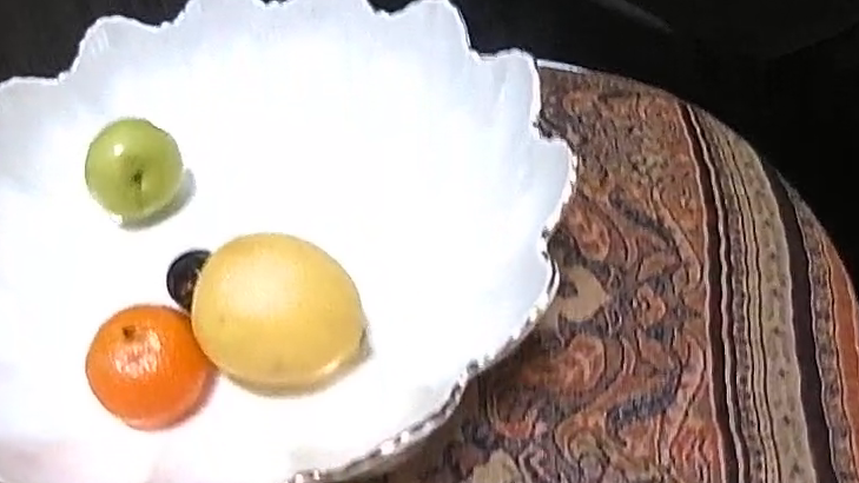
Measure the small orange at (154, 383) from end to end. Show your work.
True size ≈ 4.6 cm
Opposite edges: (118, 312), (175, 422)
Size in the image = √((175 − 118)² + (422 − 312)²) = 124 px
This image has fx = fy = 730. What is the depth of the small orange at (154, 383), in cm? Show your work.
Distance = focal length × true size / size in the image = 730 × 4.6 / 124 = 27.1 cm
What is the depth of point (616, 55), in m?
0.44
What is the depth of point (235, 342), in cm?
24.4
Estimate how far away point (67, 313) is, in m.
0.30
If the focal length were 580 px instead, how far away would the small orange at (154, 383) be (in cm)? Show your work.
Distance = focal length × true size / size in the image = 580 × 4.6 / 124 = 21.5 cm
